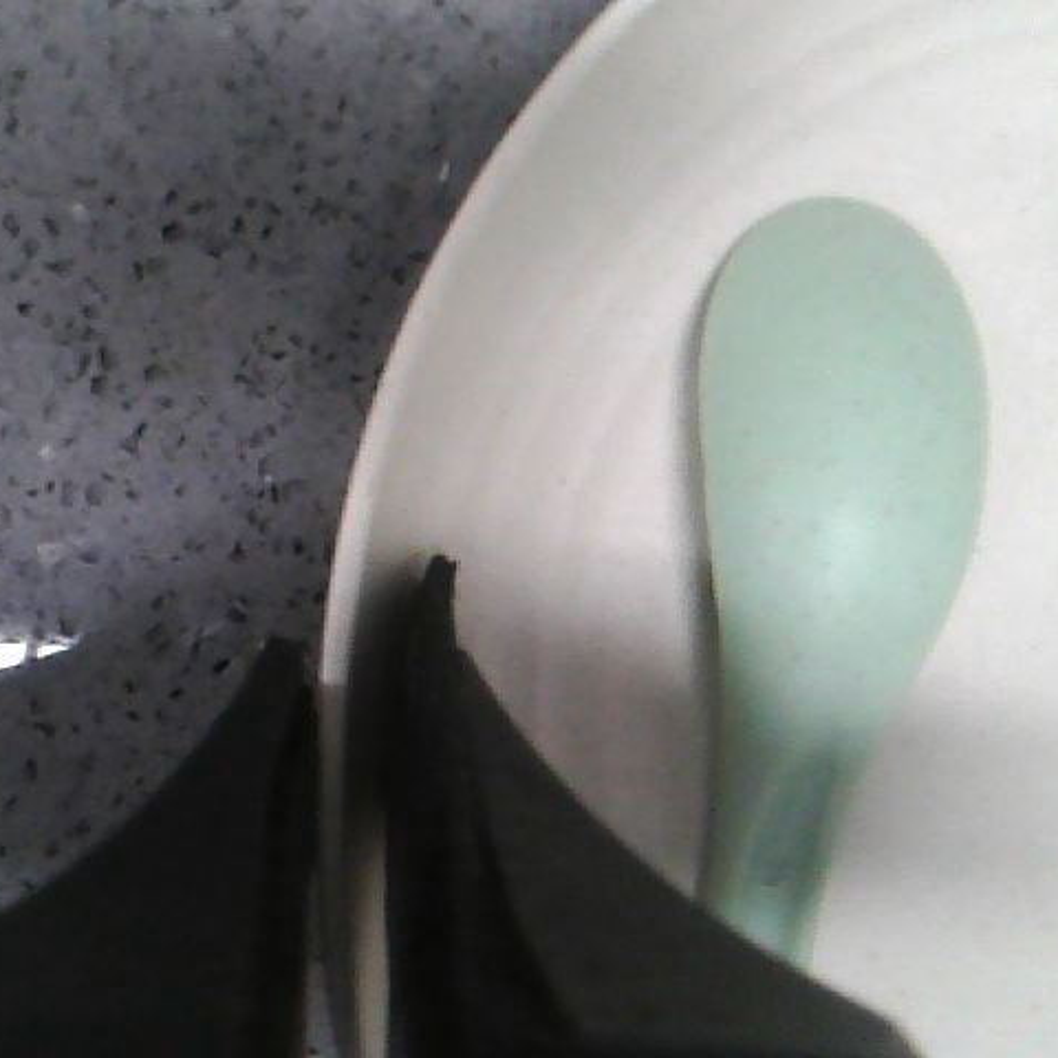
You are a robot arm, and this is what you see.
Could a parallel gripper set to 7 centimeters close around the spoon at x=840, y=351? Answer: Yes.
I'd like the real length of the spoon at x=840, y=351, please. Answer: ~8.4 centimeters.
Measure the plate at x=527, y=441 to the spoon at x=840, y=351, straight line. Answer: ~4.4 centimeters.
